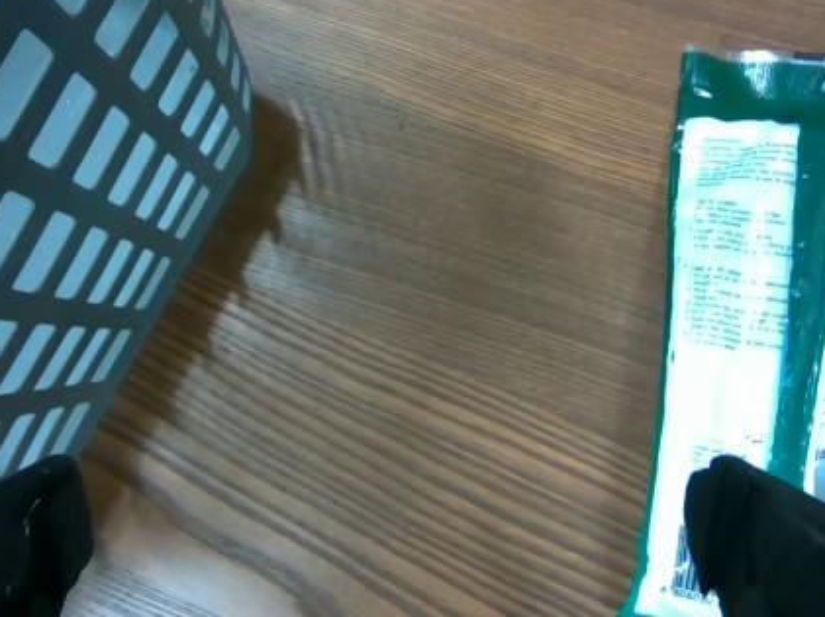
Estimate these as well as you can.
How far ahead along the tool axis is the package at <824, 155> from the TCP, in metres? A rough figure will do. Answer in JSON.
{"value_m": 0.22}

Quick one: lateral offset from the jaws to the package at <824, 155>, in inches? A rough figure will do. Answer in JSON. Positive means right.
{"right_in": 8}

